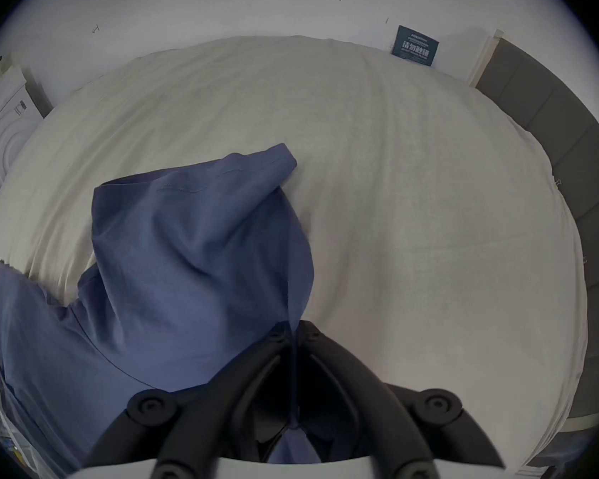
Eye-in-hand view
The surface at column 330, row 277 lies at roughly 13 centimetres from the camera.
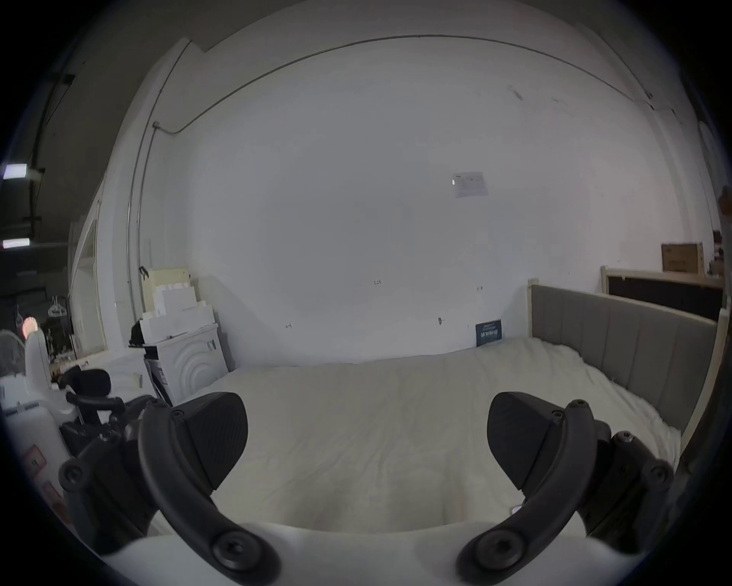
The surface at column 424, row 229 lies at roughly 120 centimetres from the camera.
